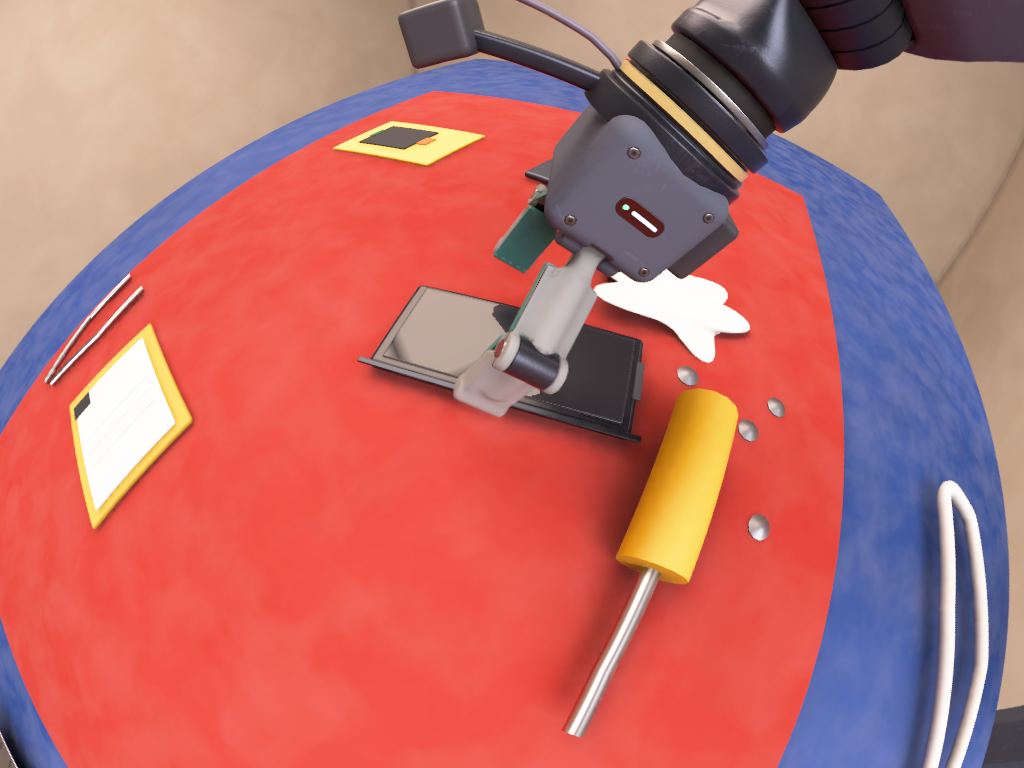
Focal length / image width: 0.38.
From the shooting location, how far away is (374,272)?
28.5cm

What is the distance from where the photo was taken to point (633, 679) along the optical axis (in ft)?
0.456

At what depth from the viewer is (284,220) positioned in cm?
33.6

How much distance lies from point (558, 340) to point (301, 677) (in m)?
0.193

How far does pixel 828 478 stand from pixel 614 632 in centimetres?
18.2

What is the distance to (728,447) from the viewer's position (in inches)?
6.69

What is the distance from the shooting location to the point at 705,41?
0.075m

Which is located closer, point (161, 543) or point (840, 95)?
point (161, 543)

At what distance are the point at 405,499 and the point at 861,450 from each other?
0.351 meters

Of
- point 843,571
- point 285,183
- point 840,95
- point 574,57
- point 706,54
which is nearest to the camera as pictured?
point 706,54

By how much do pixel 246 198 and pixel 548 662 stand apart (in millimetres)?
547

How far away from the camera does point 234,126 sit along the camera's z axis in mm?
1361

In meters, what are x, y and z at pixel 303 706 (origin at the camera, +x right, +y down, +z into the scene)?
(-0.097, 0.150, 0.121)

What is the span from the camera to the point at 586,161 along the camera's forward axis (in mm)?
107

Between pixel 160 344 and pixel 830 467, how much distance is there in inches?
20.61

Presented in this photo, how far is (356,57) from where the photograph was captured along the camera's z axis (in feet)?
5.731

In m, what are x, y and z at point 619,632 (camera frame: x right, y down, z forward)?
(0.045, 0.104, 0.137)

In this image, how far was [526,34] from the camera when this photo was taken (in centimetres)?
174.6

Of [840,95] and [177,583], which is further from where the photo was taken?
[840,95]

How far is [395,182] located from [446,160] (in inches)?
2.95

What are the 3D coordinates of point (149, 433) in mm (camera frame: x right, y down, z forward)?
(-247, 34, 186)

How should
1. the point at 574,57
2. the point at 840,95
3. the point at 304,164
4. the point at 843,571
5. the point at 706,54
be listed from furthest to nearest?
the point at 574,57 > the point at 840,95 > the point at 304,164 > the point at 843,571 > the point at 706,54

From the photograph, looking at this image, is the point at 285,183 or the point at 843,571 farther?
the point at 285,183
